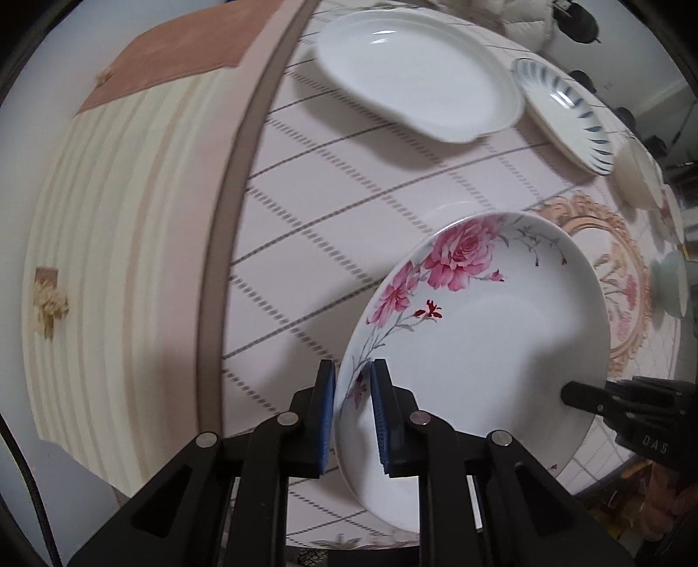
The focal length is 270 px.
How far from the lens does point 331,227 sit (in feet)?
0.592

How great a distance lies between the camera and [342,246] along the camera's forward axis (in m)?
0.180

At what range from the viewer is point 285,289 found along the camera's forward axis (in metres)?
0.176

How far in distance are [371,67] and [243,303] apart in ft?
0.811

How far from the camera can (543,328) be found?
0.471 feet

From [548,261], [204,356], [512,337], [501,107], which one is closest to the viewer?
[548,261]

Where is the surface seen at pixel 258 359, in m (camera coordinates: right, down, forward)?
(-0.063, 0.043, 0.173)

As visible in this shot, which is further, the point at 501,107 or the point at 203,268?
the point at 501,107

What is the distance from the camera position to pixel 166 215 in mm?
170

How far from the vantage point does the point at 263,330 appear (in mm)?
174

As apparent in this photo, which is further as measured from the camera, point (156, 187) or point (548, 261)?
point (156, 187)

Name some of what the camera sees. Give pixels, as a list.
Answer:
- blue-striped plate [563,113]

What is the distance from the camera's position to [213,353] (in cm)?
17.0

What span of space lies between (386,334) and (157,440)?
0.700ft

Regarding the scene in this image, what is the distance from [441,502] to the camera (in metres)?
0.042

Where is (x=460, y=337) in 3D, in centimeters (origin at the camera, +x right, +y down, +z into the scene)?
(6.1, 2.3, 13.9)

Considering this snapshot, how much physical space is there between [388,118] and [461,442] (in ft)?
0.722

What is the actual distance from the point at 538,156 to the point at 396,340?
0.252 metres
